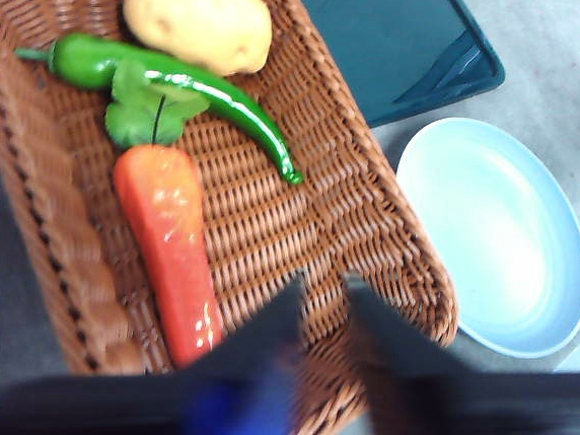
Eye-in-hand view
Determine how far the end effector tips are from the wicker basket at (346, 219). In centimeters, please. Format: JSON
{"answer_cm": 17}
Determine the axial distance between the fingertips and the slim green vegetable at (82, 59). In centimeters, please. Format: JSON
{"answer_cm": 15}
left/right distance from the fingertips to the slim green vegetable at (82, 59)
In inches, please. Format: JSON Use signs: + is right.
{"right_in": -5}
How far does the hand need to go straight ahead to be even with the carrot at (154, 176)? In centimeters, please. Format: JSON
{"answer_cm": 11}
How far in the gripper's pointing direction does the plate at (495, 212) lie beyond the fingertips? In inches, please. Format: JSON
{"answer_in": 10}
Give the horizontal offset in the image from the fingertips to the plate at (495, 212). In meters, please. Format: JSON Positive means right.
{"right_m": 0.15}
